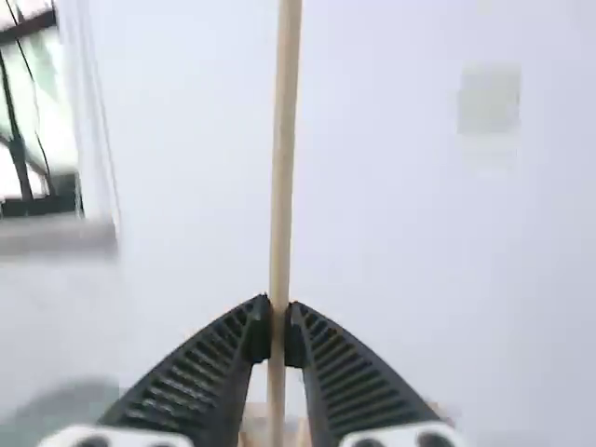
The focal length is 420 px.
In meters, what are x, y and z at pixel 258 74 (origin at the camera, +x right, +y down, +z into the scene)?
(-0.043, -0.176, 0.516)

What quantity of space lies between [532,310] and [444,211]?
13.5 centimetres

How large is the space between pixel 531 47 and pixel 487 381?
1.140 ft

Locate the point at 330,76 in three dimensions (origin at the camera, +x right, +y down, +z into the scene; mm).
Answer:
(41, -161, 479)

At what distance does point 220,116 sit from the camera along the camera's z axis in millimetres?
539

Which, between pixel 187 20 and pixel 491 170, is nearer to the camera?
pixel 491 170

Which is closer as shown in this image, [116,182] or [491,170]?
[491,170]

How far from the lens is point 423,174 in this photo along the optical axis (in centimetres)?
45.3

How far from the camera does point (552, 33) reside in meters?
0.40

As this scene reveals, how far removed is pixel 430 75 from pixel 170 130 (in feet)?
1.10

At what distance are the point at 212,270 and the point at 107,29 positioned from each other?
0.38m

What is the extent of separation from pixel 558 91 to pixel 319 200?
261 mm

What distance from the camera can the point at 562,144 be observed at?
40.8cm

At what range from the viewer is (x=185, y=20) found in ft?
1.81

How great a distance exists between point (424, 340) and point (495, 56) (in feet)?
1.01

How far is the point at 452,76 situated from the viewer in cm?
43.6

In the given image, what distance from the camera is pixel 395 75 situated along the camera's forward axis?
0.45 meters

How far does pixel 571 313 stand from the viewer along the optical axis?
0.43 meters

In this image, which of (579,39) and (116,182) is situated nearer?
(579,39)

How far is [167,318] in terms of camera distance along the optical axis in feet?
2.00

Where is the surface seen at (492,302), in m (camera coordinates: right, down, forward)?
(0.210, 0.088, 0.450)
